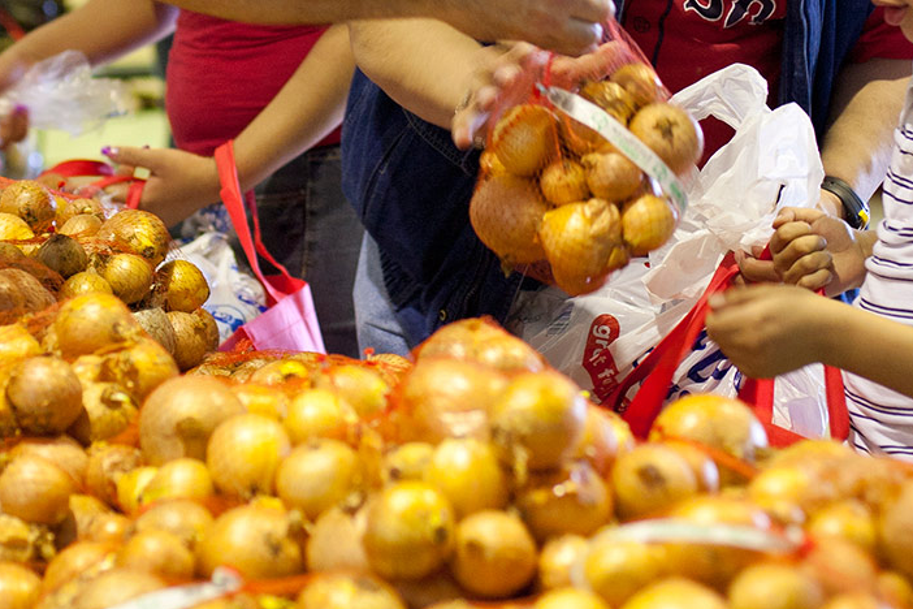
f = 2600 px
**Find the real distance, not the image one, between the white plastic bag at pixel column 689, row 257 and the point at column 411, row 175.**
0.31 metres.

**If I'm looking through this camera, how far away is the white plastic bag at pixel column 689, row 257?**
2.25 metres.

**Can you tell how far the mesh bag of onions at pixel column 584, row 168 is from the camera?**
2.04 metres.

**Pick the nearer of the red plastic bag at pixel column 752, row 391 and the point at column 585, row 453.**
The point at column 585, row 453.

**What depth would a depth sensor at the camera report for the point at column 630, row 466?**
1.68 metres.

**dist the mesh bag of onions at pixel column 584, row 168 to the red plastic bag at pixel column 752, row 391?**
0.28 metres.

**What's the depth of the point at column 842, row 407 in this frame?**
2.18 metres.

